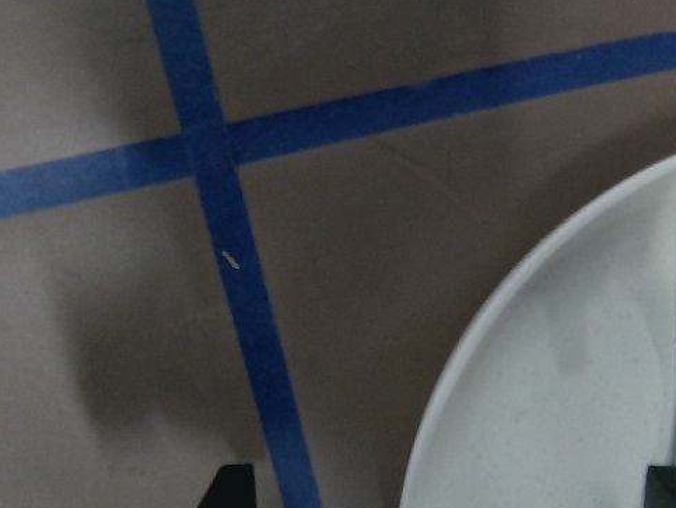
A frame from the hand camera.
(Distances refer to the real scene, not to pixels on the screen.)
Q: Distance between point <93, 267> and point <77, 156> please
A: around 27 mm
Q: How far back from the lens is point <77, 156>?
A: around 158 mm
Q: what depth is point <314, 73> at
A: around 161 mm
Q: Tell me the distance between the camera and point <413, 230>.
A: around 174 mm
